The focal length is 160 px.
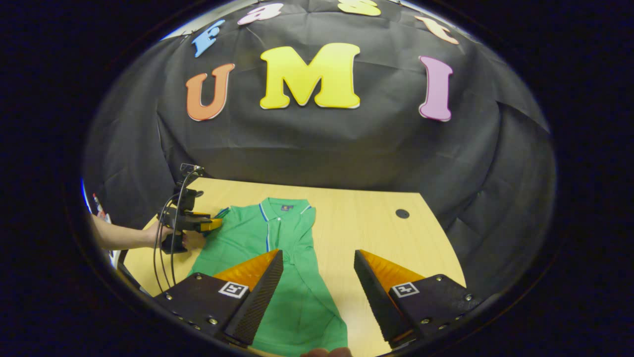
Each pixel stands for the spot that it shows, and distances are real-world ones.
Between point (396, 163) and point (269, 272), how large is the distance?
1.929ft

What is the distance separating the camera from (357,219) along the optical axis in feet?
1.587

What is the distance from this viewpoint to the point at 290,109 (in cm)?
49.0

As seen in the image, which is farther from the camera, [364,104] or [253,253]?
[364,104]

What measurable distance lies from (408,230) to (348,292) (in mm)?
293

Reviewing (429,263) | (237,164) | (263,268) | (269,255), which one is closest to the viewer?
(263,268)

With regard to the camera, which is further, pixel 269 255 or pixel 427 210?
pixel 427 210

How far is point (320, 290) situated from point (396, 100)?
2.121 feet

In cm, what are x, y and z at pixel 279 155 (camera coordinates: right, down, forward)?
(-14.6, -11.8, 59.0)

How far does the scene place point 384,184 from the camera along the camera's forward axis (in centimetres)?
62.0

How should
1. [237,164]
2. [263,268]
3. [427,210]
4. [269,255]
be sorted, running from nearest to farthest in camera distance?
[263,268] → [269,255] → [427,210] → [237,164]

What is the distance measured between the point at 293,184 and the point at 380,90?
53.2 cm

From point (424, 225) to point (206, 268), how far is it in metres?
0.677

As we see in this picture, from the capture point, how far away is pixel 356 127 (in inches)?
19.47

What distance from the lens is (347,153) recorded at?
1.813 feet

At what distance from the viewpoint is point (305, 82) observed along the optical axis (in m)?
0.431

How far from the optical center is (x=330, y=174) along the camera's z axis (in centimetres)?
61.7

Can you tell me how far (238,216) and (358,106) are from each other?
569 mm

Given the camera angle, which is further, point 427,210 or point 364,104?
point 427,210

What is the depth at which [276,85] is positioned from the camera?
0.444 meters

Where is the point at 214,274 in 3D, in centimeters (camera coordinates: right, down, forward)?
(-25.4, 25.6, 26.3)

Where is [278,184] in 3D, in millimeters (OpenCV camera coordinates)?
(-170, 10, 670)

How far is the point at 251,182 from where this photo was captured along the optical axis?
0.674 m
